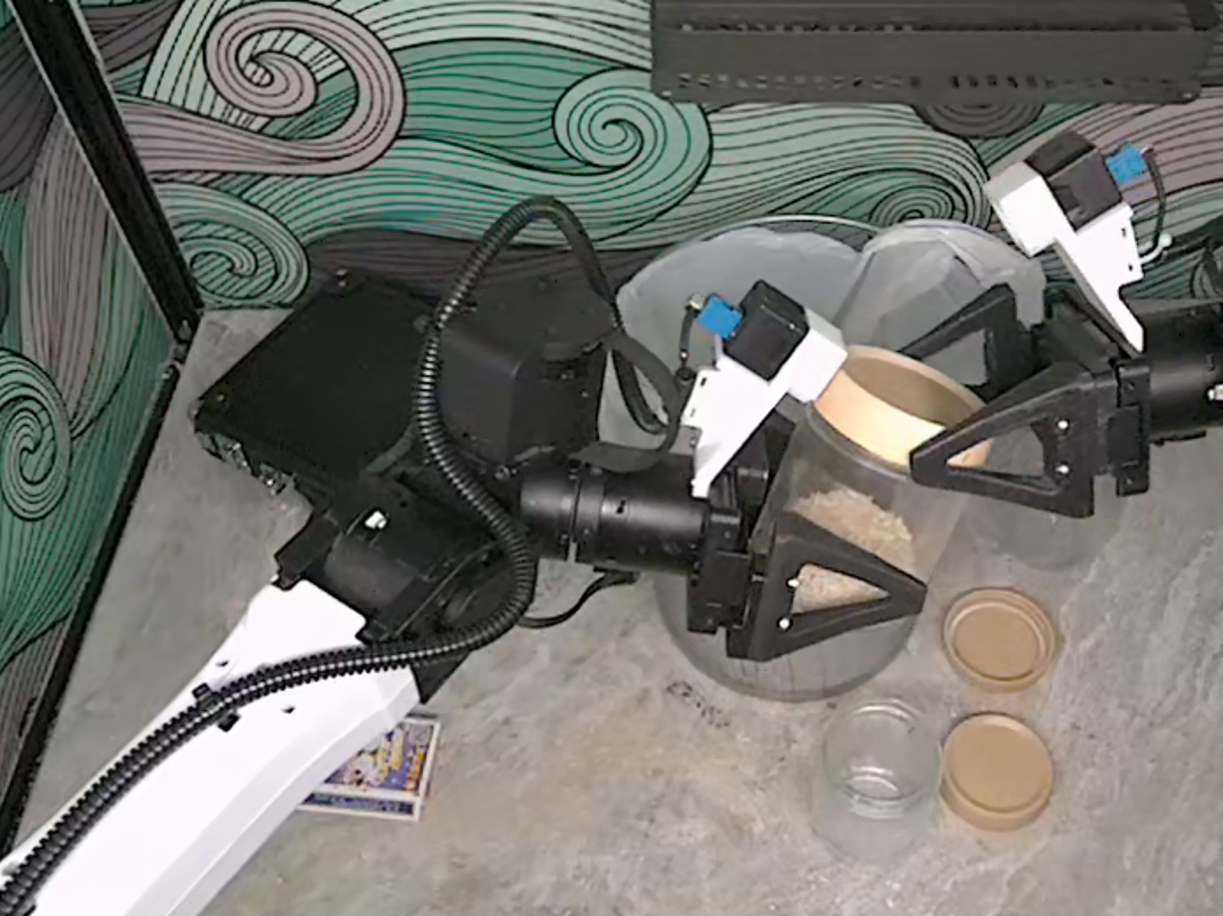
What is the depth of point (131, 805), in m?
0.441
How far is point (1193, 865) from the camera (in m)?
0.891
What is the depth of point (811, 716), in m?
0.959
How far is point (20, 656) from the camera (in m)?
1.005
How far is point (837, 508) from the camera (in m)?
0.636
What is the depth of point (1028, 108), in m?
1.116
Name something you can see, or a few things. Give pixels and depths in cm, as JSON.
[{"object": "small colourful card box", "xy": [392, 781], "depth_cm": 91.1}]
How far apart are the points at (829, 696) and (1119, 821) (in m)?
0.224
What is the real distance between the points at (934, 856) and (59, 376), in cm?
79.9
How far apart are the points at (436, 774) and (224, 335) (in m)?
0.525
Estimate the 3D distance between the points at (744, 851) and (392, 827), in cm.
25.0
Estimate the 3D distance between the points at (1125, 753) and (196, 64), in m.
0.929
